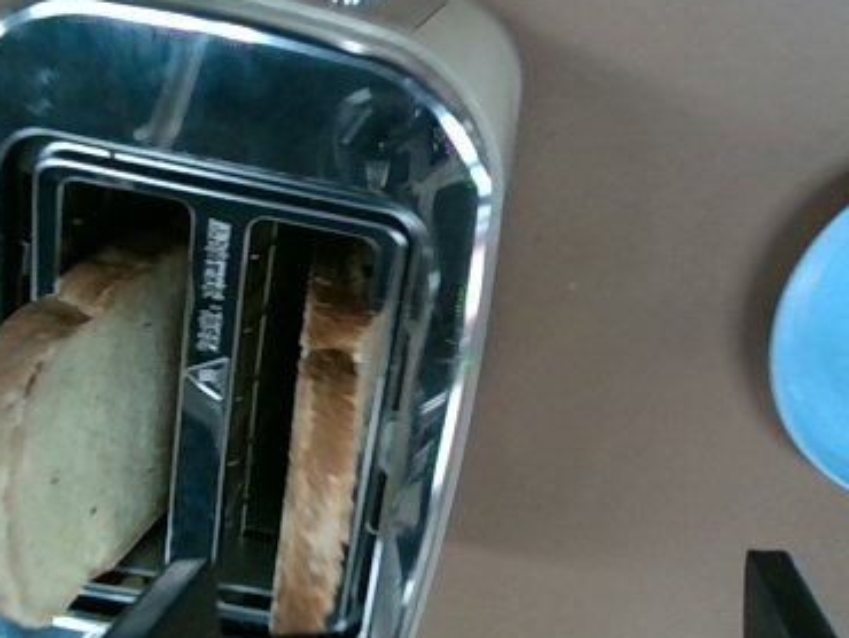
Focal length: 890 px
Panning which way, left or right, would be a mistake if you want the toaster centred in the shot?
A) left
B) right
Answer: B
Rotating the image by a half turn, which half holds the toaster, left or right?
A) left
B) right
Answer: B
